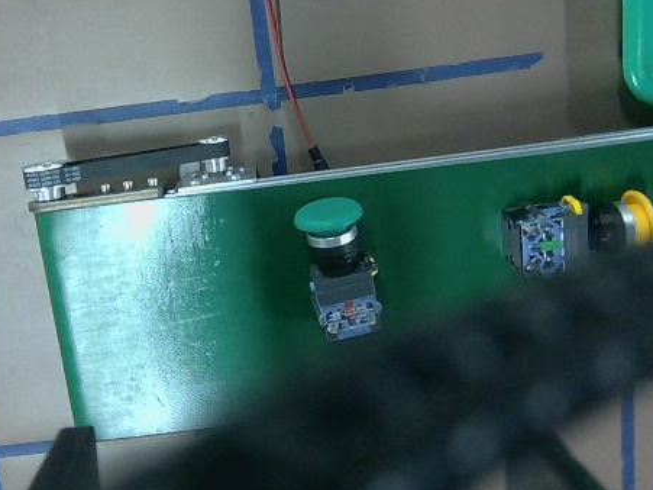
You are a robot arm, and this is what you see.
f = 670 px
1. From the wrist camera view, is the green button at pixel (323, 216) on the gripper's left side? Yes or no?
No.
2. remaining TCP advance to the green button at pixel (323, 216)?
233 millimetres.
